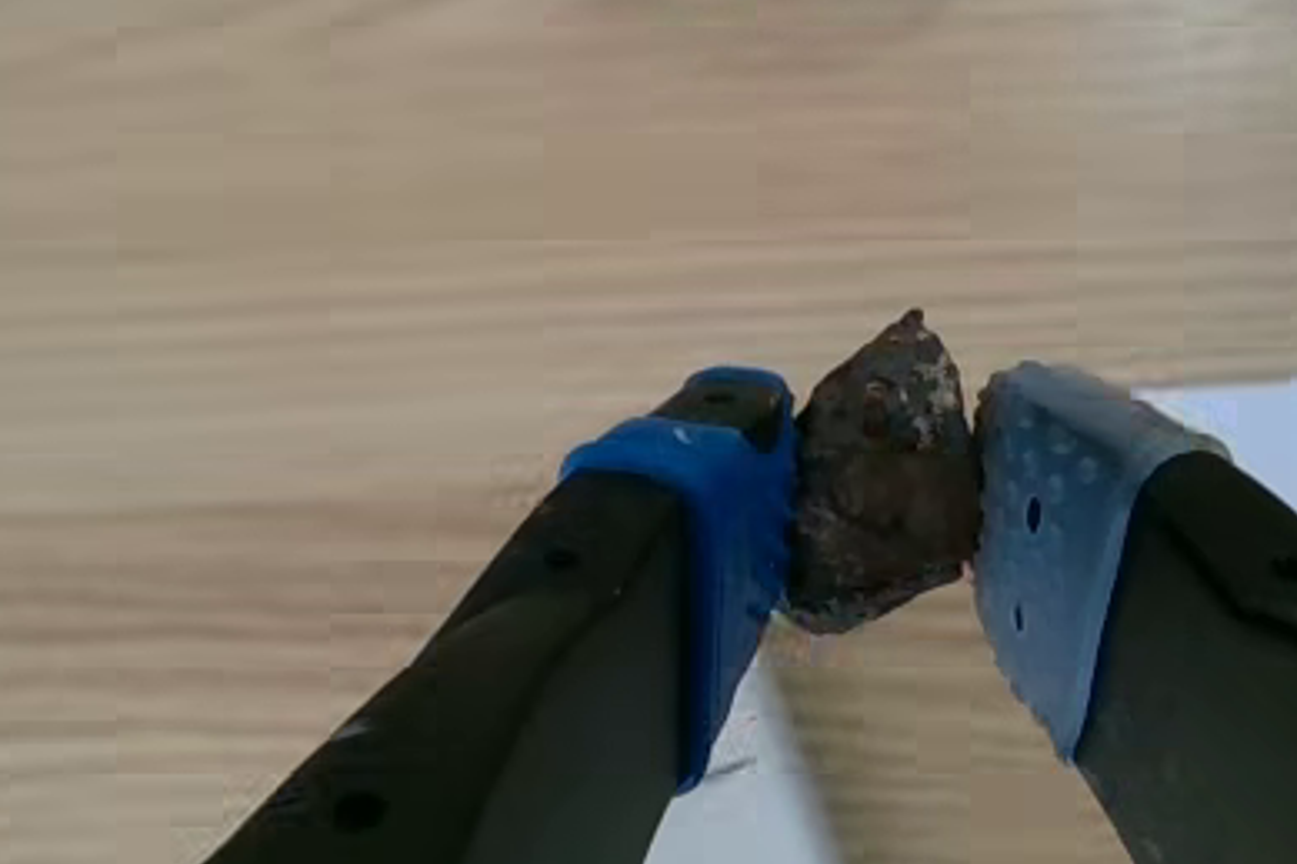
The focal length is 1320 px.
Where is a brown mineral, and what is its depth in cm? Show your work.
Pixel: (881, 475)
Edges: (798, 467), (974, 479)
Size in the image = √((974 - 798)² + (479 - 467)²) = 176 px
True size ≈ 1.8 cm
Depth = focal length · true size / size in the image = 1320 · 1.8 / 176 = 13.5 cm
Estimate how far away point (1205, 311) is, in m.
0.196
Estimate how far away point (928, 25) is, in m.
0.201
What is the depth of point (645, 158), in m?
0.205
